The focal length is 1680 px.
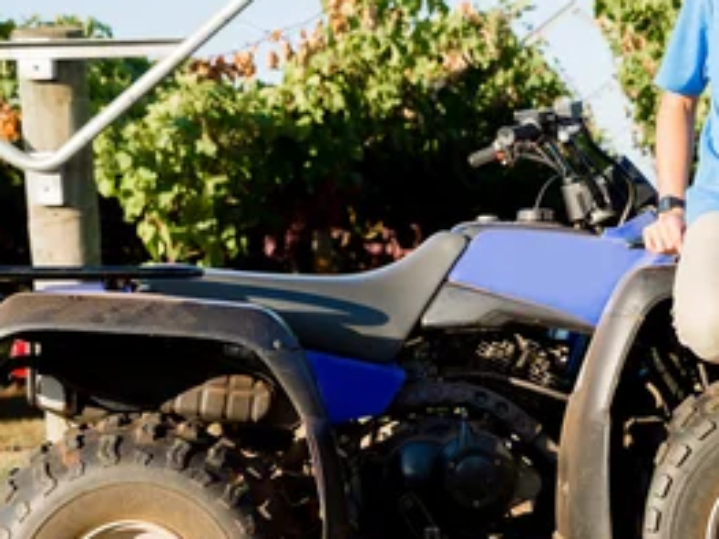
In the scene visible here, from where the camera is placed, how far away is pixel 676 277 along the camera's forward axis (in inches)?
142

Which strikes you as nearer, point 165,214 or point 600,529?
point 600,529

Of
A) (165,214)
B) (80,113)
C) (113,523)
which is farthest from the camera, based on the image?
(165,214)

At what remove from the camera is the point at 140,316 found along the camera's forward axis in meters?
3.88

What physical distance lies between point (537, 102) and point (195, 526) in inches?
443

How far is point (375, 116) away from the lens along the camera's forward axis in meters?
13.8

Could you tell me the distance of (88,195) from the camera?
25.9 feet

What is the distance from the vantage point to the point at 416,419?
4112 millimetres

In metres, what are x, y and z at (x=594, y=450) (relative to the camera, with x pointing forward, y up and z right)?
(3.91, -0.42, 0.55)

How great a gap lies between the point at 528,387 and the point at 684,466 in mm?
495

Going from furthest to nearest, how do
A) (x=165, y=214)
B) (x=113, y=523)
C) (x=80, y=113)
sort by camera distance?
(x=165, y=214) → (x=80, y=113) → (x=113, y=523)

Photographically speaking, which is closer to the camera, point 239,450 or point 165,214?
point 239,450

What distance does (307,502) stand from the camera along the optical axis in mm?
4096

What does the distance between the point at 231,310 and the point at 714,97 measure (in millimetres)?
1207

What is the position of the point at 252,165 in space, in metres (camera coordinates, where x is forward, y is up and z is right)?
(12.55, 0.77, -0.79)

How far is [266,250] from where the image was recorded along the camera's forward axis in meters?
14.0

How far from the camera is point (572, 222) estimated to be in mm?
4301

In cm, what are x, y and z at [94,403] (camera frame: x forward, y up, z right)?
(433, -34, -67)

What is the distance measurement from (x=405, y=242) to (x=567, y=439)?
36.8 feet

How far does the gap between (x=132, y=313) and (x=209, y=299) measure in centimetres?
23

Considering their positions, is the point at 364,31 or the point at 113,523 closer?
the point at 113,523

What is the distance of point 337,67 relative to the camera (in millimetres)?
13495

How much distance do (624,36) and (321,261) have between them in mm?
3871
